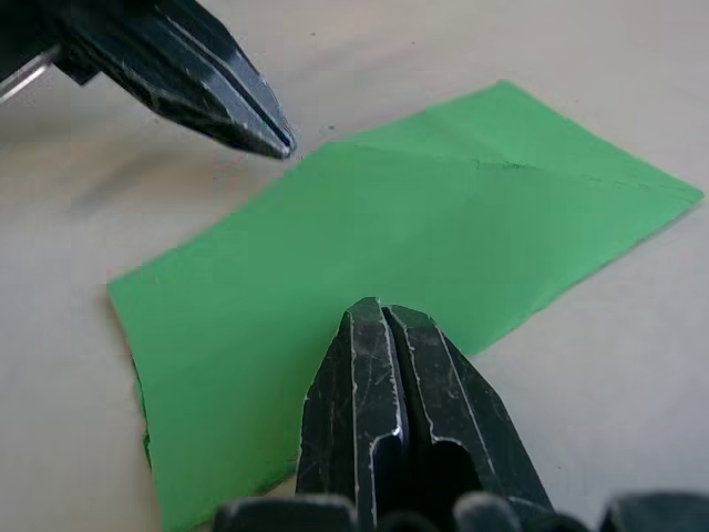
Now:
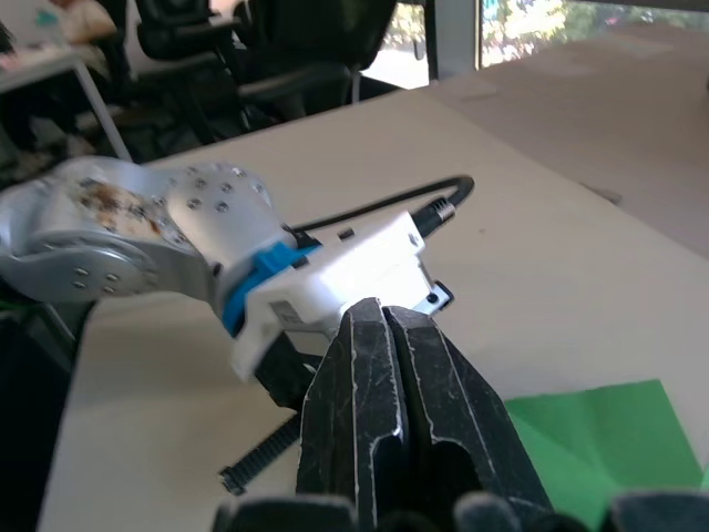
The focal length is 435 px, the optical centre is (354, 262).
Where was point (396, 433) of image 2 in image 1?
on the gripper
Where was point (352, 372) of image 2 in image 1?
on the gripper
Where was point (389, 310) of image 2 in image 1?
on the gripper
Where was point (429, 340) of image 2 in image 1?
on the gripper
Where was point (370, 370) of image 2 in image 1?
on the gripper
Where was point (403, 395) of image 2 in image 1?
on the gripper
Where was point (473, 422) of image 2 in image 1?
on the gripper
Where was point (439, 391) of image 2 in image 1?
on the gripper
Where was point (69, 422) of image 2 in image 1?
out of view
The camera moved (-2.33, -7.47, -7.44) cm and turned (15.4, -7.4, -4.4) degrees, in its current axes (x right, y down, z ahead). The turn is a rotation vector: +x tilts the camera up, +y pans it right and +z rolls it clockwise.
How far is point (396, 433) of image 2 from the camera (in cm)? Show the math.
Match in image 1: it moves with the camera, so can't triangulate
Depth ≈ 5.7 cm
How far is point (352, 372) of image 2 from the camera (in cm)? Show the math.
Match in image 1: it moves with the camera, so can't triangulate
Depth ≈ 6.6 cm
